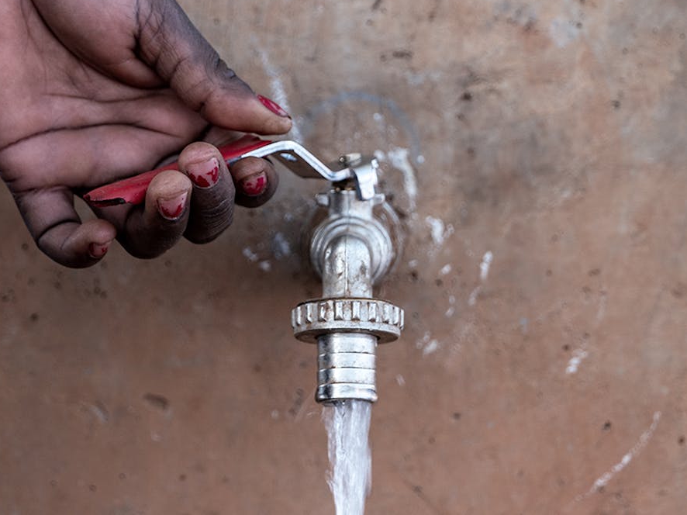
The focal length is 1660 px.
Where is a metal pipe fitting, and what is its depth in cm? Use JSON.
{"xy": [350, 288], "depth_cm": 63.3}
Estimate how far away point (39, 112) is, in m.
0.682
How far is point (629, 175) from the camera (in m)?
0.700
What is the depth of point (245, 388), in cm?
70.3
